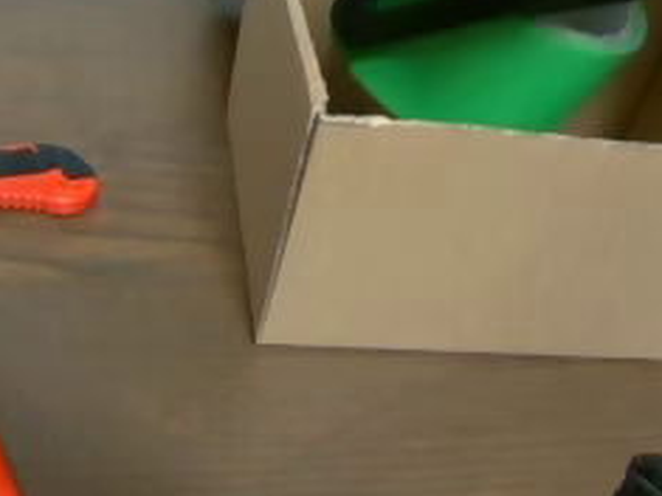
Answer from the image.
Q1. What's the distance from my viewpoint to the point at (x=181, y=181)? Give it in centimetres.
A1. 36.9

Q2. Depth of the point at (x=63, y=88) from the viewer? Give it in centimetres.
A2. 39.8

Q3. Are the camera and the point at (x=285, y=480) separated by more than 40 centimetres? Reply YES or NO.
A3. NO

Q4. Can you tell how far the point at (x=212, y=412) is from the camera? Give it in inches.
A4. 11.5

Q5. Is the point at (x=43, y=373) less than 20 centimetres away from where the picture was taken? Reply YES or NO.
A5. NO

